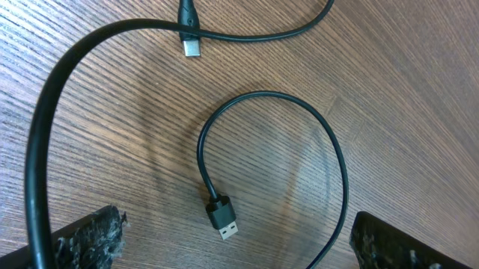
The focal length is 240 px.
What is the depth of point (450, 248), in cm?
29.5
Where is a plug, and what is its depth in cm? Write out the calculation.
Pixel: (220, 210)
Opposite edges: (211, 221), (234, 212)
Apparent size = sqrt((234 - 211)**2 + (221 - 212)**2) = 25 px
Physical size ~ 1.5 cm
Depth = focal length * physical size / apparent size = 240 * 1.5 / 25 = 14.4 cm
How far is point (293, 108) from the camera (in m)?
0.160
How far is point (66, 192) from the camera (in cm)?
11.6
